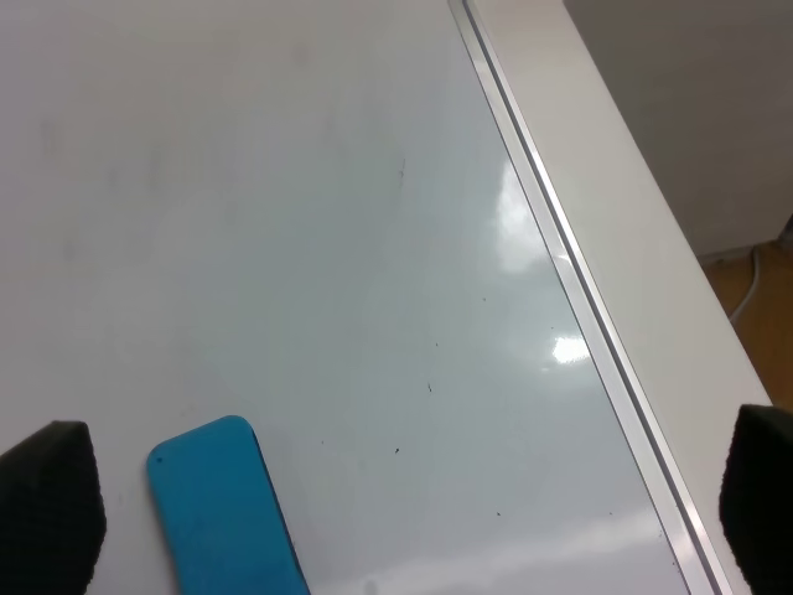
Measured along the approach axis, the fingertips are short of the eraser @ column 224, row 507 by 182 mm.
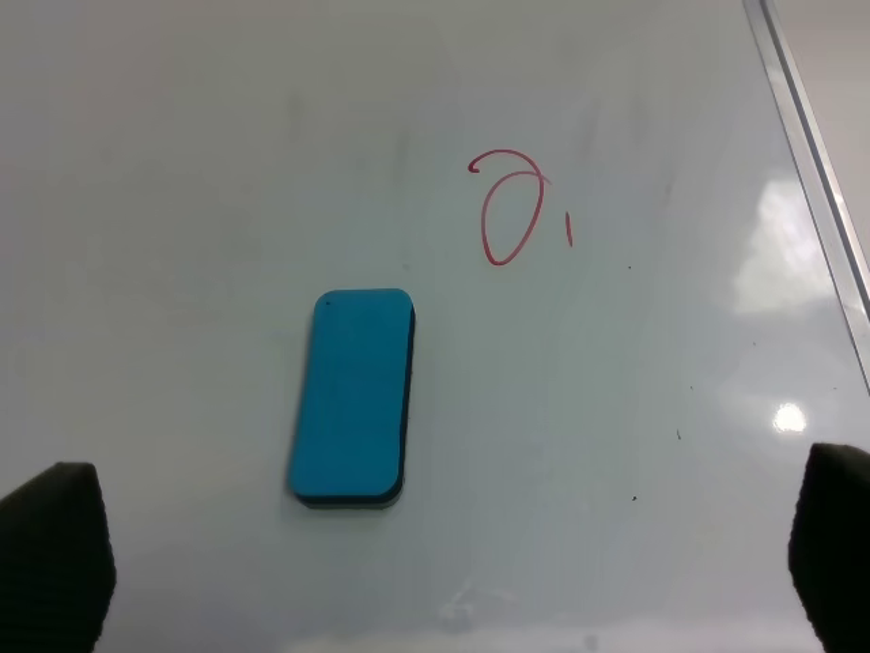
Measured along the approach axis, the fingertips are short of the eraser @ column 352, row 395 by 253 mm.
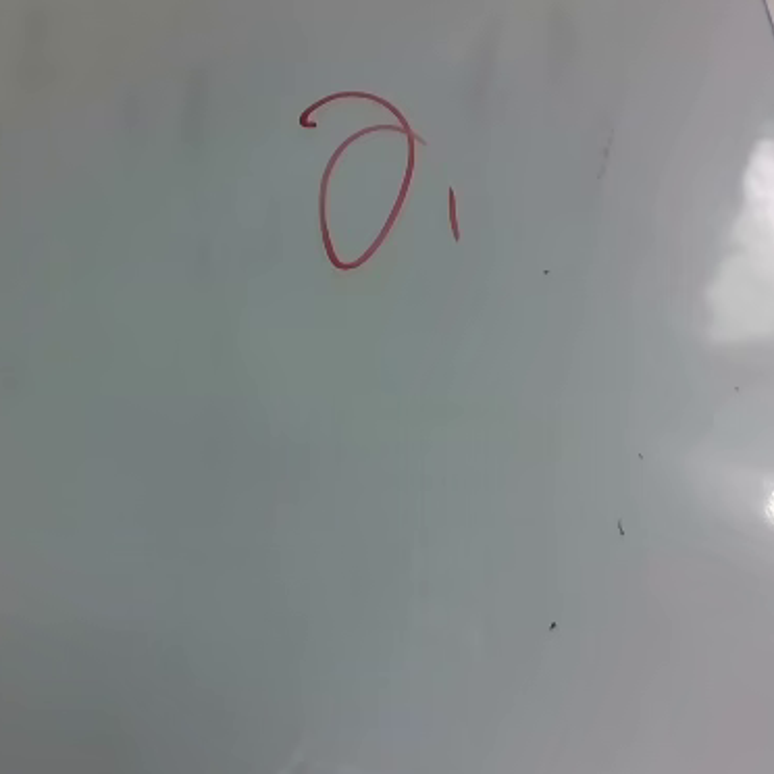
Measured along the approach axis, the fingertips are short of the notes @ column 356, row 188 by 350 mm.
